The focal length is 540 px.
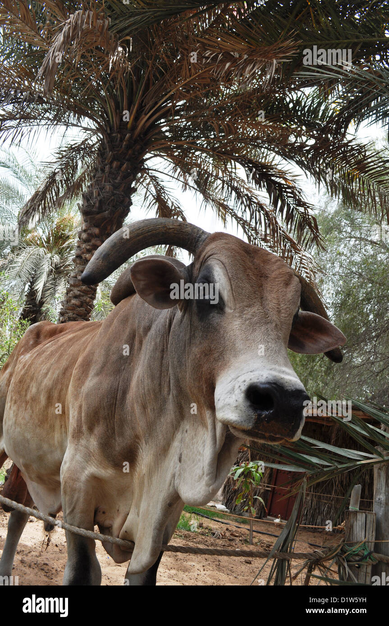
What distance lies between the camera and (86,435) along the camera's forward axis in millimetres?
2590

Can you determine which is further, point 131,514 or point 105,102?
point 105,102

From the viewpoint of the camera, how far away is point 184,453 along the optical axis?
2.24 metres

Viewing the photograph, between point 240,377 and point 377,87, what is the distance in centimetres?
495

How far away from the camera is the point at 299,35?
222 inches

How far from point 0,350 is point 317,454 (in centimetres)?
824

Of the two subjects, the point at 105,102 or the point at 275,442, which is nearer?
the point at 275,442

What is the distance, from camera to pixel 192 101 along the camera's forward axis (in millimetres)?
6805

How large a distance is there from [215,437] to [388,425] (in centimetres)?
122

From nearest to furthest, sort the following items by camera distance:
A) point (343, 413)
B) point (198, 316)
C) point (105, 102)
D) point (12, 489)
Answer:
point (198, 316) < point (343, 413) < point (12, 489) < point (105, 102)

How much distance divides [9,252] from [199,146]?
11375 millimetres

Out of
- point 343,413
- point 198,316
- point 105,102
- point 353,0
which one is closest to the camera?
point 198,316

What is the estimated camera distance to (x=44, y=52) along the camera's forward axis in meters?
6.55

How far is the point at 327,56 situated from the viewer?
5586mm

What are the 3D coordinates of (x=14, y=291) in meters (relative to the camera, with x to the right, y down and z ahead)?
(-5.07, -0.61, 15.23)

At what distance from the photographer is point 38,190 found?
28.7 ft

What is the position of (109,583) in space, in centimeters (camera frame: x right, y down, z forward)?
(-77, 246, 493)

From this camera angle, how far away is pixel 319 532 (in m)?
12.7

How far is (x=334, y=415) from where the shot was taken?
317 cm

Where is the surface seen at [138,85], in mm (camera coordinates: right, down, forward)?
(-711, -2899, 6898)

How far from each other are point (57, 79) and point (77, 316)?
3036 millimetres

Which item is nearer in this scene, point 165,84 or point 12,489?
point 12,489

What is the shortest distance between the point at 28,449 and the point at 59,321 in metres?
4.73
